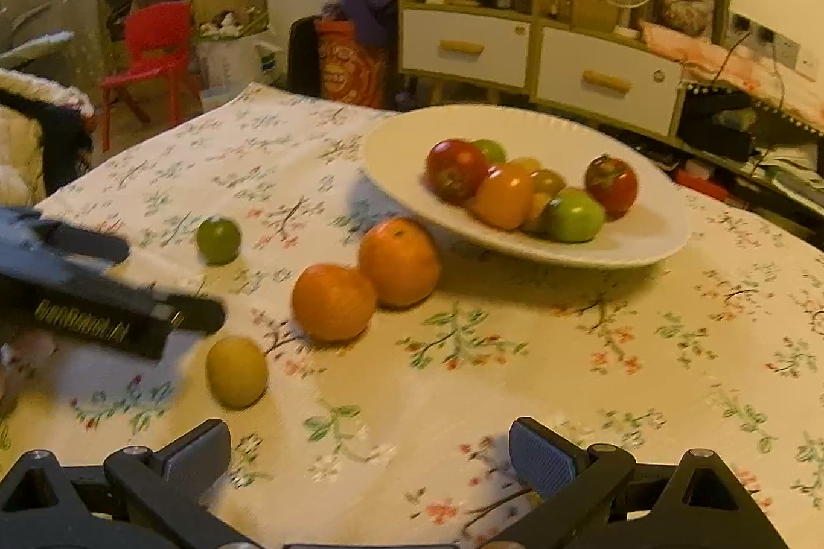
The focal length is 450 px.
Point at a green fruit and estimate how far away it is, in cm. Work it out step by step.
Pixel: (218, 241)
Edge pixels: (218, 216), (218, 266)
Apparent size = 266 - 216 = 50 px
True size ≈ 2.9 cm
Depth = focal length × true size / apparent size = 450 × 2.9 / 50 = 26.1 cm
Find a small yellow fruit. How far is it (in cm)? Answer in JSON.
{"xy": [236, 371], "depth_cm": 17.1}
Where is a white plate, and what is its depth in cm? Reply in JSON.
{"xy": [645, 238], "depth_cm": 21.7}
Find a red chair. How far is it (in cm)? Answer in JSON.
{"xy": [150, 50], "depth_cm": 134.0}
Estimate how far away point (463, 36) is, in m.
1.00
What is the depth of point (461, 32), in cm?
99.5
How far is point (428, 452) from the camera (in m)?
0.16
